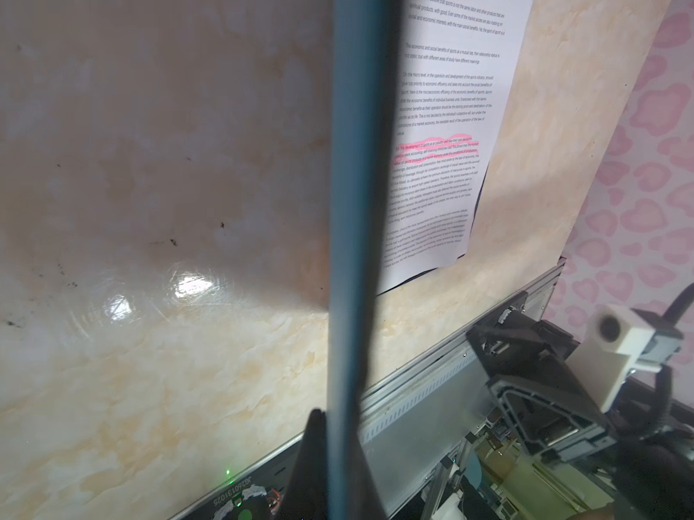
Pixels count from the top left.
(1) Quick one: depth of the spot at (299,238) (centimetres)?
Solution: 25.5 cm
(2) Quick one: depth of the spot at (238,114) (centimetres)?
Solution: 18.7 cm
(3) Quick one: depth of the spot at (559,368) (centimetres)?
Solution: 29.1 cm
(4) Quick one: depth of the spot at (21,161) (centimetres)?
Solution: 13.4 cm
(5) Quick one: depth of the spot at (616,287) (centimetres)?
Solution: 77.9 cm
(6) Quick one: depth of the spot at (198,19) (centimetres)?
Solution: 15.6 cm
